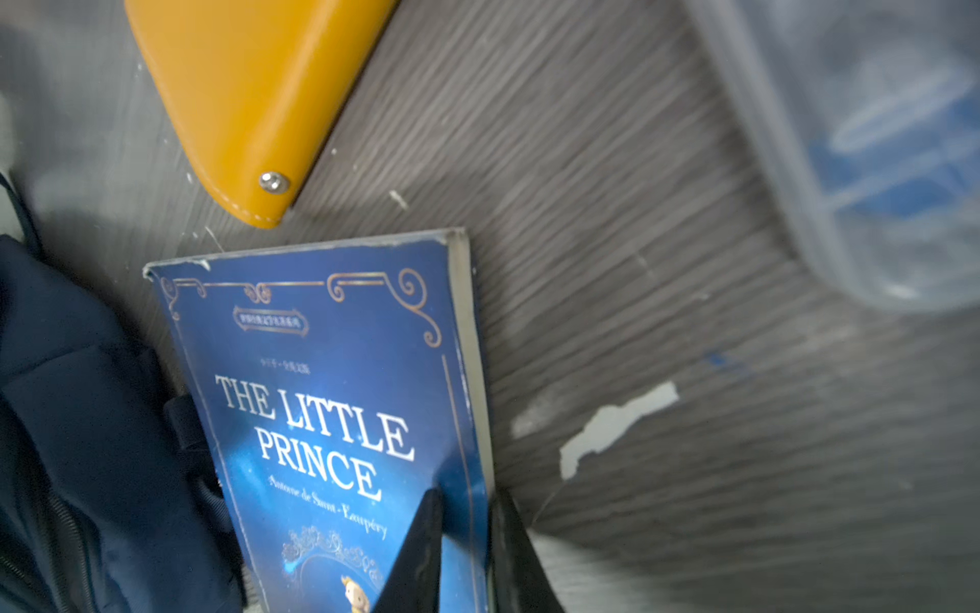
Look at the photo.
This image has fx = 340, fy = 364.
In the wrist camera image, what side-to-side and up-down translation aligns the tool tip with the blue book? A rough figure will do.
left: 4 centimetres, up: 4 centimetres
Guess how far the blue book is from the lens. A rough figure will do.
9 centimetres
